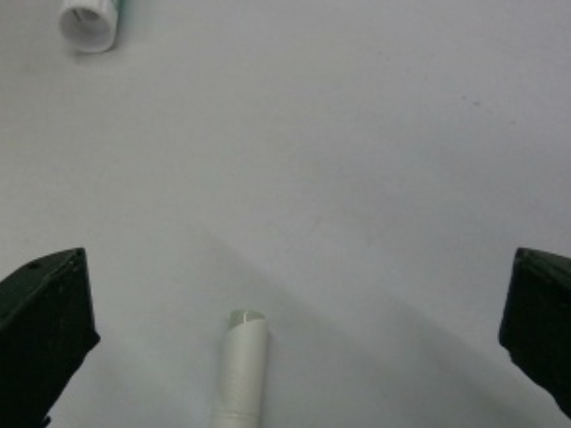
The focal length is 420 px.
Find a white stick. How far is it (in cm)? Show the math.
Pixel: (239, 386)
Endpoints: (217, 386), (263, 391)
Apparent size = √((263 - 217)² + (391 - 386)²) = 46 px
Actual size ≈ 1.3 cm
Distance = focal length × actual size / apparent size = 420 × 1.3 / 46 = 11.9 cm
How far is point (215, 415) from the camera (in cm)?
11.1
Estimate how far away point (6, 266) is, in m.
0.151
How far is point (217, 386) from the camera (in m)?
0.118
